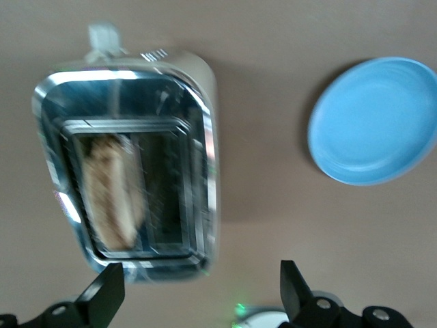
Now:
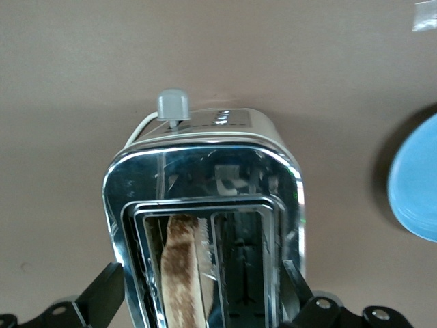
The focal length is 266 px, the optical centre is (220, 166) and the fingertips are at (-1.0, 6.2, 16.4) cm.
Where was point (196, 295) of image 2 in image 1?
[119, 199]
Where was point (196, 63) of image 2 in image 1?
[139, 2]
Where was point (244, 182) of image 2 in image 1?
[160, 106]
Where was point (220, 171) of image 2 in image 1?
[139, 95]
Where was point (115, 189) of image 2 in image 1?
[45, 108]
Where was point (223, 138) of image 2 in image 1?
[141, 66]
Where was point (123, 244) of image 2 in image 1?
[58, 160]
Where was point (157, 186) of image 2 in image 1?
[84, 106]
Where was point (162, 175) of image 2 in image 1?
[87, 95]
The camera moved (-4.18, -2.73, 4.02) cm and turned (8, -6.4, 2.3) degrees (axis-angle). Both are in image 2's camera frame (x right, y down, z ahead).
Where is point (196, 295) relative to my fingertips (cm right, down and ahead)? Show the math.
Match in image 1: (119, 199)
Lens distortion: small
Corrected for the turn = (119, 199) rotated by (-8, 6.4, -2.3) degrees = (152, 239)
Disparity in y = 239 - 295 = -56 px
Pixels from centre = 239 - 166 = 73 px
Depth = (focal length * move down - pixels from centre * move ahead) / disparity = (266 * (-2.73) - 73 * 4.02) / (-56) = (-726.18 - 293.46) / (-56) = -1019.64 / (-56) = 18.2 cm
Right of the camera = (x - centre x) * depth / focal length = (196 - 220) * 18.2 / 266 = -1.6 cm
Down from the camera = (y - centre y) * depth / focal length = (295 - 166) * 18.2 / 266 = 8.8 cm
From the fingertips = (right, down, depth) - fingertips = (-1.6, 8.8, 18.2) - (-1.0, 6.2, 16.4) = (-0.6, 2.6, 1.8) cm
Between the fingers? no
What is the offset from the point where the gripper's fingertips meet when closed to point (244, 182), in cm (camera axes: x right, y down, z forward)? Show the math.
Match in image 1: (160, 106)
Lens distortion: small
Corrected for the turn = (160, 106) rotated by (-8, 6.4, -2.3) degrees = (190, 147)
Disparity in x = 190 - 244 = -54 px
Pixels from centre = 190 - 220 = -30 px
Depth = (focal length * move right - pixels from centre * move ahead) / disparity = (266 * (-4.18) - (-30) * 4.02) / (-54) = (-1111.88 - (-120.6)) / (-54) = -991.28 / (-54) = 18.4 cm
Right of the camera = (x - centre x) * depth / focal length = (244 - 220) * 18.4 / 266 = 1.7 cm
Down from the camera = (y - centre y) * depth / focal length = (182 - 166) * 18.4 / 266 = 1.1 cm
From the fingertips = (right, down, depth) - fingertips = (1.7, 1.1, 18.4) - (-1.0, 6.2, 16.4) = (2.7, -5.1, 2.0) cm
Between the fingers? no
